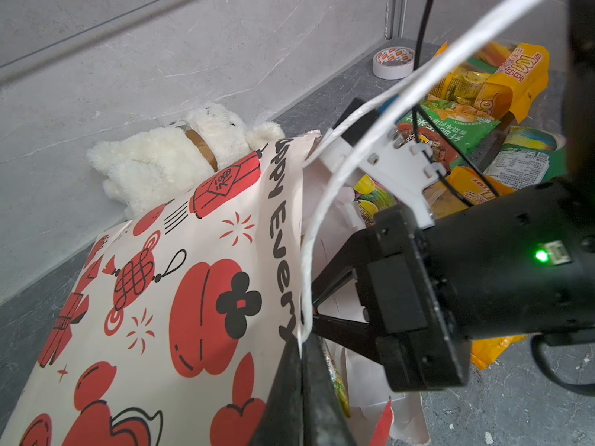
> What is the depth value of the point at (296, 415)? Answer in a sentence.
The estimated depth of the point at (296, 415) from the camera is 2.5 in.
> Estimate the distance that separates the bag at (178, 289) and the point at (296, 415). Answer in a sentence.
The vector from the bag at (178, 289) to the point at (296, 415) has a length of 4.9 in.
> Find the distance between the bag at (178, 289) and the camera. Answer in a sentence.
The bag at (178, 289) has a depth from the camera of 6.4 in.
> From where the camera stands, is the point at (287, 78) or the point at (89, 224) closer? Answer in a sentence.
Measured from the camera, the closer of the point at (287, 78) and the point at (89, 224) is the point at (89, 224).
